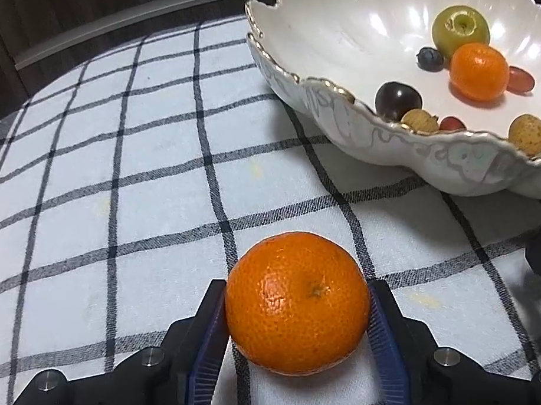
(1) A horizontal line sweeps up the photo from the bottom edge. Which of the blueberry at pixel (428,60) or the mandarin at pixel (297,291) does it touch first?
Solution: the mandarin
(2) Would the blueberry need a longer hook than the mandarin at pixel (297,291) to pull it in to the camera?
Solution: yes
(3) Scanning the image from left to right, is the mandarin at pixel (297,291) passed before the small brown-green round fruit at pixel (457,25)?
Solution: yes
(4) Would light from a torch held at the blueberry have to travel left or right across the picture to reach the mandarin at pixel (297,291)?
Solution: left
(5) Starting a slow upward pan at the bottom of the picture, which would a viewer see before the other: the small brown-green round fruit at pixel (457,25) or the mandarin at pixel (297,291)?
Solution: the mandarin
